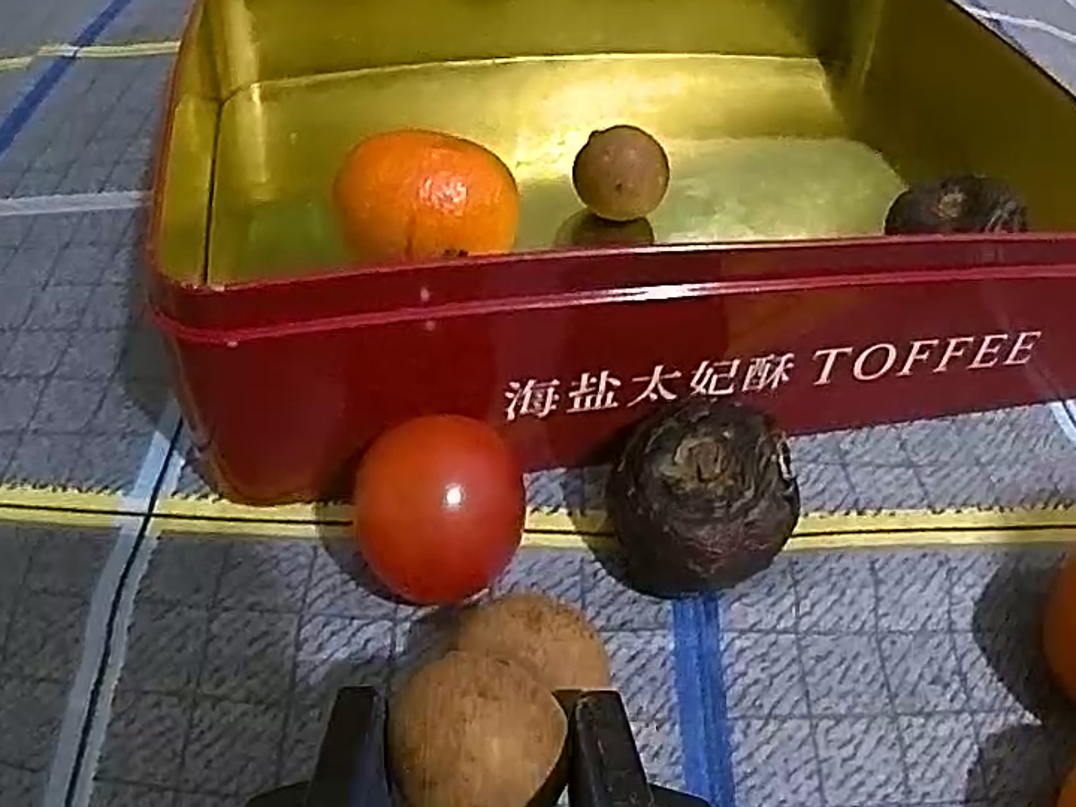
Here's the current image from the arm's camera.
Judging by the image, how wide do you think the tomato is in inches? Leave out the unit.
Answer:
1.1
the dark fruit @ column 703, row 505 how wide
In inches, please. Leave out the unit.
Answer:
1.3
Tell me how far into the scene the red toffee tin sits, measured from the camera. In inches, please. Leave out the unit.
Answer:
6.6
From where the camera stands, is the tomato or the small brown fruit @ column 620, row 169 closer?
Answer:
tomato
How far does the small brown fruit @ column 620, row 169 sit from the round brown fruit @ column 478, row 789 in inches? Leave out the unit.
Answer:
6.4
